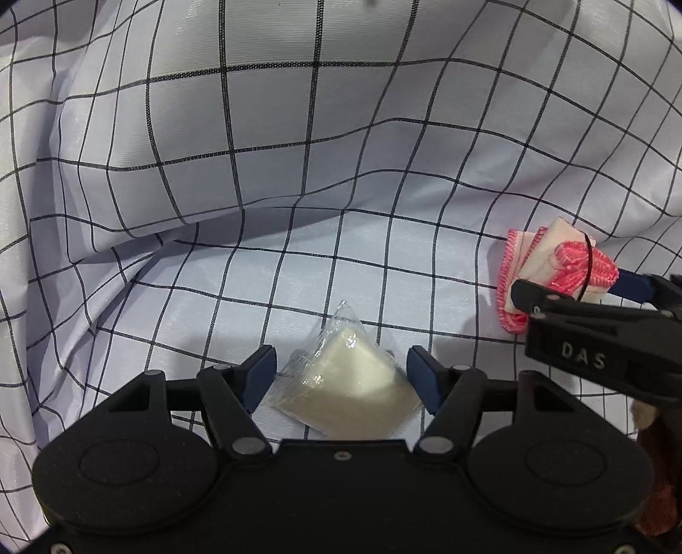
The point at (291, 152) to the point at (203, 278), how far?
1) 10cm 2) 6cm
1
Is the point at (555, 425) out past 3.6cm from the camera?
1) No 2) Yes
2
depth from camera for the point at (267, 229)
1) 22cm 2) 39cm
1
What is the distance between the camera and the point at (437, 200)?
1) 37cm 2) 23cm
2
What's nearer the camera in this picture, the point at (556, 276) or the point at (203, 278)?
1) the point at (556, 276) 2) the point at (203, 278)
1
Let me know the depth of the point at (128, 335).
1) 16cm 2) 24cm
1
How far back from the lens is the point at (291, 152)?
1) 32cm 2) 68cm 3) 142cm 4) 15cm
4
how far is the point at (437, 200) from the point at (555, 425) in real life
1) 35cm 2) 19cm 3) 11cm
2
